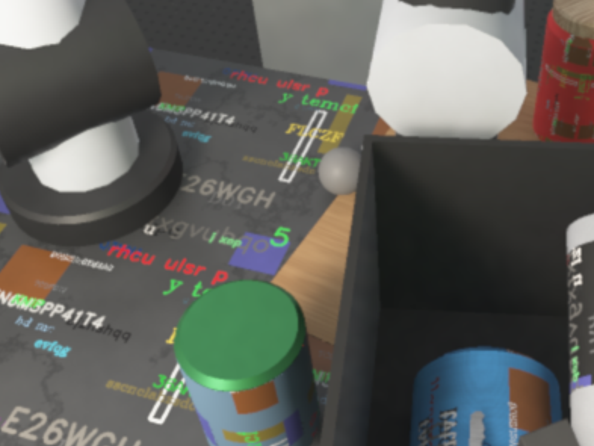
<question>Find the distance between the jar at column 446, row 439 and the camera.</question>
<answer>431 millimetres.</answer>
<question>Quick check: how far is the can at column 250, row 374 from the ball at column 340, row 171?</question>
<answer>241 millimetres.</answer>
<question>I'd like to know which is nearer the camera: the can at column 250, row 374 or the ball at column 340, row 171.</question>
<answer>The can.</answer>
